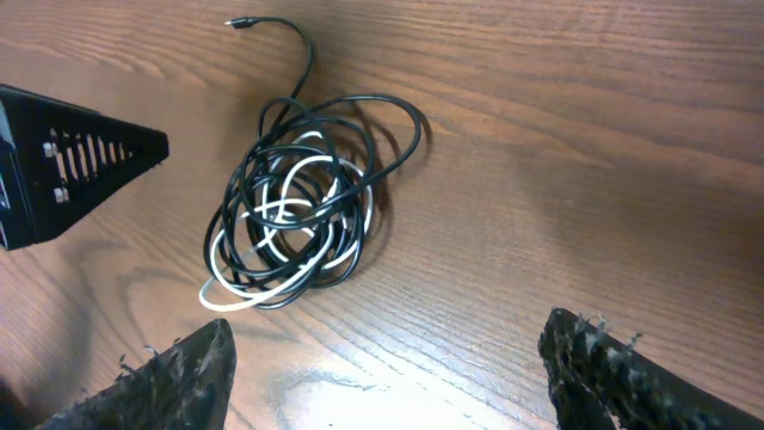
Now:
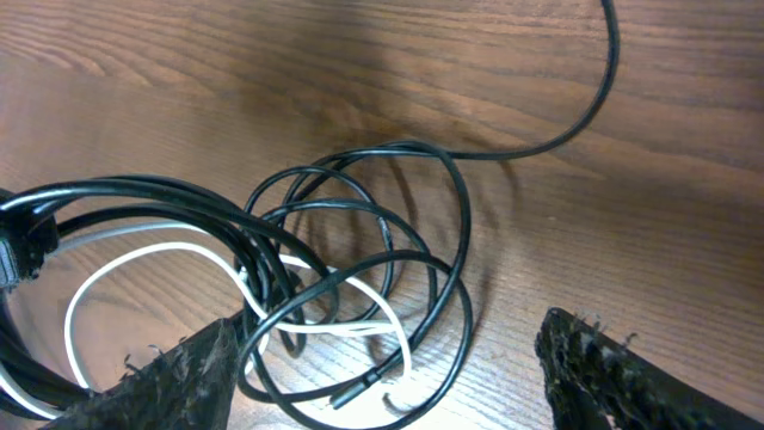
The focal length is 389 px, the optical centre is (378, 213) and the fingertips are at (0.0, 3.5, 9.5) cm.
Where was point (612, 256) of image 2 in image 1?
[623, 233]
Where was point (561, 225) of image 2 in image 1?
[578, 206]
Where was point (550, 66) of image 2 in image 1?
[570, 72]
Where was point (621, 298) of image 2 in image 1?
[630, 268]
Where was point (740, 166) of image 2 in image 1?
[735, 158]
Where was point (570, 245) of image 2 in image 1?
[585, 224]
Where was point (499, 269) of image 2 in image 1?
[523, 244]
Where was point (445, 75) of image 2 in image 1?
[477, 79]
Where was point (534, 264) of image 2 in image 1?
[553, 240]
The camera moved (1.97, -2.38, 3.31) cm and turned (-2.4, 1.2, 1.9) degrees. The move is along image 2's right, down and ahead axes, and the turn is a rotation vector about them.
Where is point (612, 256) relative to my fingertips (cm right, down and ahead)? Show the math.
In image 1: (623, 233)
Lens distortion: small
With the camera's turn undone = (623, 233) rotated by (2.4, -1.2, -1.9) degrees = (612, 209)
Shift in y = 209 - 256 = -47 px
Pixels from centre = 209 - 213 = -4 px
Depth = (focal length × move down - pixels from centre × move ahead) / shift = (389 × (-2.38) - (-4) × 3.31) / (-47) = (-925.82 - (-13.24)) / (-47) = -912.58 / (-47) = 19.4 cm
Right of the camera = (x - centre x) × depth / focal length = (612 - 378) × 19.4 / 389 = 11.7 cm
Down from the camera = (y - centre y) × depth / focal length = (256 - 213) × 19.4 / 389 = 2.1 cm
Offset = (right, down, depth) - fingertips = (11.7, 2.1, 19.4) - (0.0, 3.5, 9.5) = (11.7, -1.4, 9.9) cm
Between the fingers? no
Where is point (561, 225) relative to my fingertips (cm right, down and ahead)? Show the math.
In image 1: (578, 206)
Lens distortion: small
With the camera's turn undone = (578, 206) rotated by (2.4, -1.2, -1.9) degrees = (568, 183)
Shift in y = 183 - 225 = -42 px
Pixels from centre = 183 - 213 = -30 px
Depth = (focal length × move down - pixels from centre × move ahead) / shift = (389 × (-2.38) - (-30) × 3.31) / (-42) = (-925.82 - (-99.3)) / (-42) = -826.52 / (-42) = 19.7 cm
Right of the camera = (x - centre x) × depth / focal length = (561 - 378) × 19.7 / 389 = 9.3 cm
Down from the camera = (y - centre y) × depth / focal length = (225 - 213) × 19.7 / 389 = 0.6 cm
Offset = (right, down, depth) - fingertips = (9.3, 0.6, 19.7) - (0.0, 3.5, 9.5) = (9.3, -2.9, 10.2) cm
Between the fingers? no
